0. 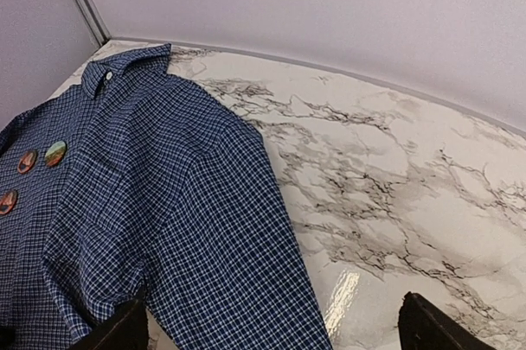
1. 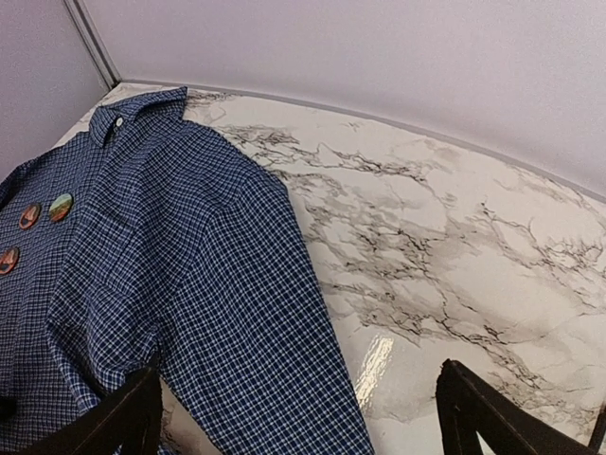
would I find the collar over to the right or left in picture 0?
Left.

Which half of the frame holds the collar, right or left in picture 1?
Left.

